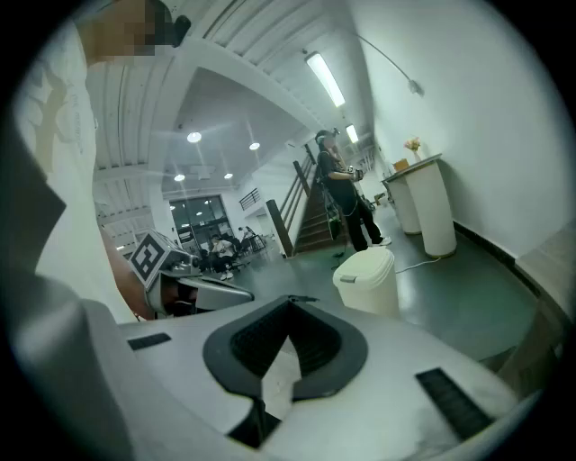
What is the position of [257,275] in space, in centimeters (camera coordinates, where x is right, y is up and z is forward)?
(-61.0, -98.3, 261.8)

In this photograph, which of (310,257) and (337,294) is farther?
(310,257)

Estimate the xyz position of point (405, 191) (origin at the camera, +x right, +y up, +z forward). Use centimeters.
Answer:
(139.1, 42.7, 128.7)

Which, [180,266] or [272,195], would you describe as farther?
[272,195]

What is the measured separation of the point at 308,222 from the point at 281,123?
461.9 centimetres

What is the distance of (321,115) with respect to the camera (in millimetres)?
2617

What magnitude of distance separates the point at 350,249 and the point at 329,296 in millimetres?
1025

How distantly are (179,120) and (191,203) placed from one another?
4.541 meters

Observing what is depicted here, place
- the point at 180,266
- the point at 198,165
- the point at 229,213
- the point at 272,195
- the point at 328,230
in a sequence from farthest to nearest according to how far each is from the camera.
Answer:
1. the point at 229,213
2. the point at 198,165
3. the point at 272,195
4. the point at 328,230
5. the point at 180,266

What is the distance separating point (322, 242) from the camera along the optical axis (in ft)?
8.669

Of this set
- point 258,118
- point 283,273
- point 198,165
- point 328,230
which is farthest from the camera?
point 198,165

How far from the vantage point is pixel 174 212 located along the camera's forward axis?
6.067 m

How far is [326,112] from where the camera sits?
252.0 cm

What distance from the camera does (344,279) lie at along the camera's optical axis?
19.77 inches

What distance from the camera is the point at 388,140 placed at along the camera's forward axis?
2372 millimetres

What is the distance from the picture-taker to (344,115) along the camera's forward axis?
2771mm

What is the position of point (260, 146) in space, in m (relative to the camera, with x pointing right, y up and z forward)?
(-1.325, 3.906, 5.912)

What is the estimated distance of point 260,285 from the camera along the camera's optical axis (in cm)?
208.4

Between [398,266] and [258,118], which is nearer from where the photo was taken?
[398,266]

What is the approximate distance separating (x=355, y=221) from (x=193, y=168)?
7.263m

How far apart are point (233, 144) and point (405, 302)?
6969 mm

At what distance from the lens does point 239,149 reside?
5.687 metres

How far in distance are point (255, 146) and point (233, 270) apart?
217.96 inches
